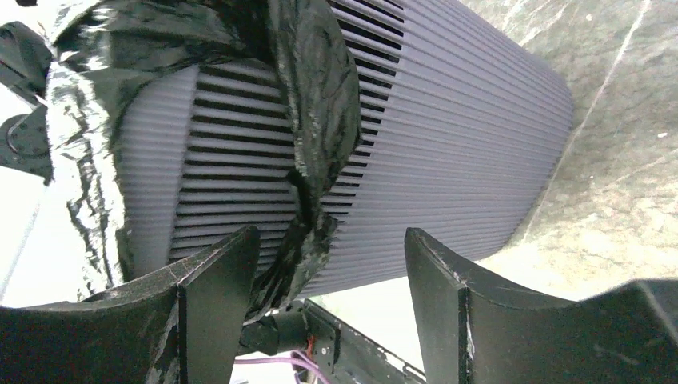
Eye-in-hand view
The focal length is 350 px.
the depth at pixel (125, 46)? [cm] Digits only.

9.4

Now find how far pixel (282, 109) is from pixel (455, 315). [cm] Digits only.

9.1

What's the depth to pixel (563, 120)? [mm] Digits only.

263

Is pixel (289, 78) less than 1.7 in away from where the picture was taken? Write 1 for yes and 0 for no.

0

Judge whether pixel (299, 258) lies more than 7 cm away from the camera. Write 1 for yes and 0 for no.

1

